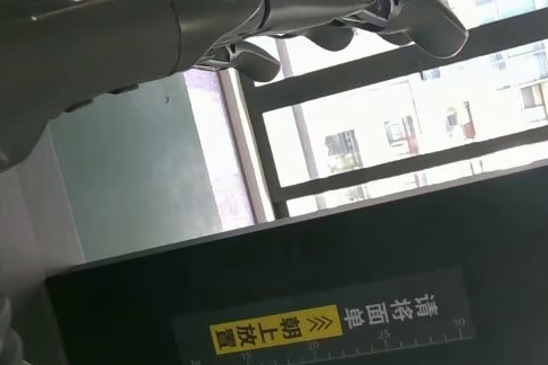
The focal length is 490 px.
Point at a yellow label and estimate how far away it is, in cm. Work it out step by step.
Pixel: (306, 325)
Edges: (212, 340), (339, 319)
Size in pixels = sqrt((339 - 212)^2 + (340 - 319)^2) = 129 px
Real size: about 9.6 cm
Depth = focal length * real size / size in pixels = 490 * 9.6 / 129 = 36.5 cm
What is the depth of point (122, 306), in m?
0.365
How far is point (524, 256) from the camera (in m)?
0.310
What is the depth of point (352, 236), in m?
0.329
